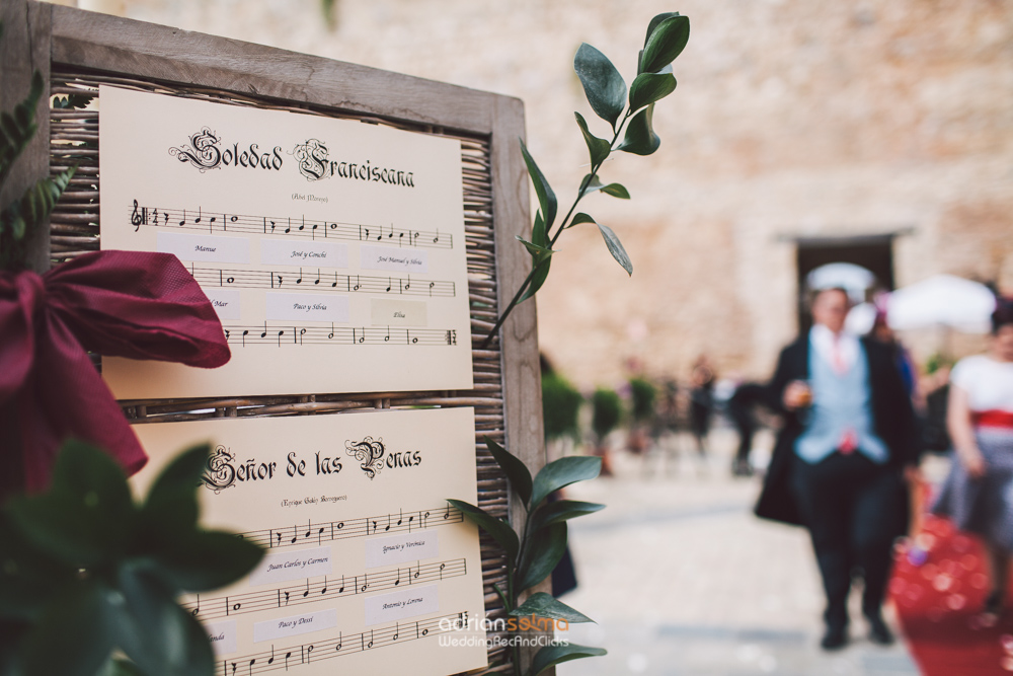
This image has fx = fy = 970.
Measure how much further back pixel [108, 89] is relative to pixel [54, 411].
22 cm.
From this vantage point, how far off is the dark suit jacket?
461 cm.
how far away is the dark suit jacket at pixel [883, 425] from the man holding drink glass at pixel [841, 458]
28 cm.
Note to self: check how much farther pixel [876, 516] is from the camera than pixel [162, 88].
304 cm.
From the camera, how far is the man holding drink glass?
454 cm.
